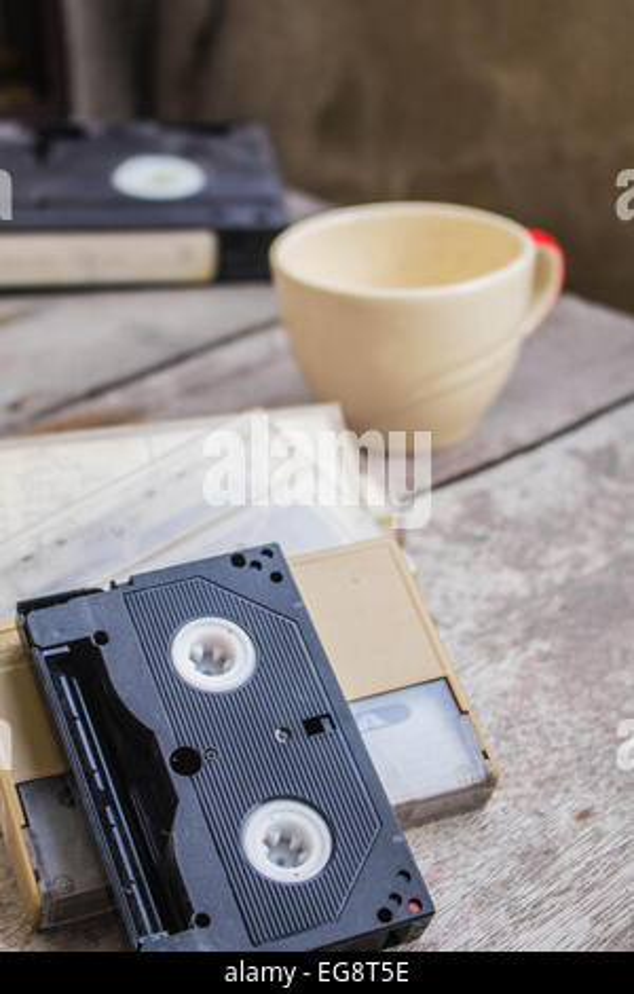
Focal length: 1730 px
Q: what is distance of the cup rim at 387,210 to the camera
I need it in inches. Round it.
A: 23 inches
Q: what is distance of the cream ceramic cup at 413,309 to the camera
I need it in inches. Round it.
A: 21 inches
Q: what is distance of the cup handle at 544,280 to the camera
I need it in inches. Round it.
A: 23 inches
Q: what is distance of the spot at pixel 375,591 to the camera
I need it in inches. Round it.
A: 19 inches
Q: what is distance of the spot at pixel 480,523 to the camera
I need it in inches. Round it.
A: 21 inches
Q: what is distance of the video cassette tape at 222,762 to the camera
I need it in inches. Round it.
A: 17 inches
